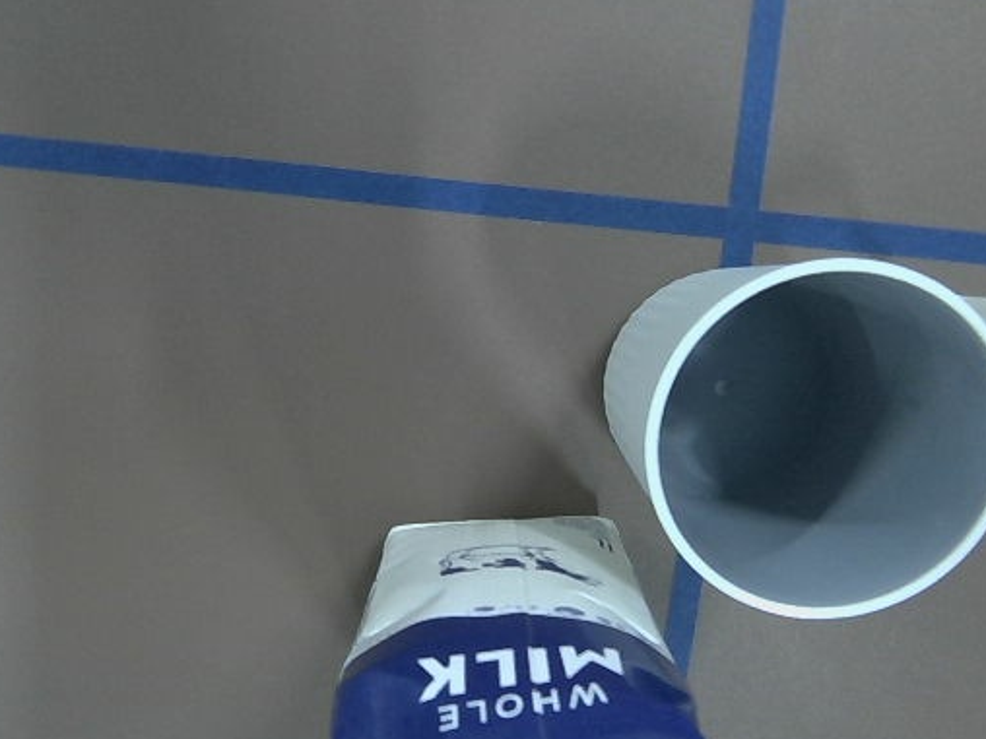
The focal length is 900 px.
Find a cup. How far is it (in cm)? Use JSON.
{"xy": [816, 416], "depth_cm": 28.7}
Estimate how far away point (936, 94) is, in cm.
28.1
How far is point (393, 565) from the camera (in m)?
0.256
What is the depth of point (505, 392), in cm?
29.7
